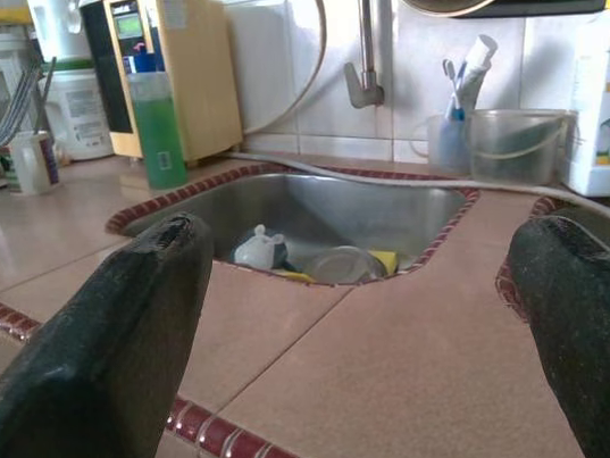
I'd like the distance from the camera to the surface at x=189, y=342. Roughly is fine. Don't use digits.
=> Nine centimetres
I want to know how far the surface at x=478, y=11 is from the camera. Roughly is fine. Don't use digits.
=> Fifty-seven centimetres
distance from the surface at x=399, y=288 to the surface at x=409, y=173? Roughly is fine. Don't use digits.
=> Thirty-three centimetres
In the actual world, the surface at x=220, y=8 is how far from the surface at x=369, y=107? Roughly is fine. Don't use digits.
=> Thirty-one centimetres
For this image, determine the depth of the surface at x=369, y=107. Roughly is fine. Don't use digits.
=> Seventy-two centimetres
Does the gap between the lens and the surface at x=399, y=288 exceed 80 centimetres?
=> Nope
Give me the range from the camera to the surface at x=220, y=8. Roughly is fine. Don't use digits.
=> Seventy-seven centimetres
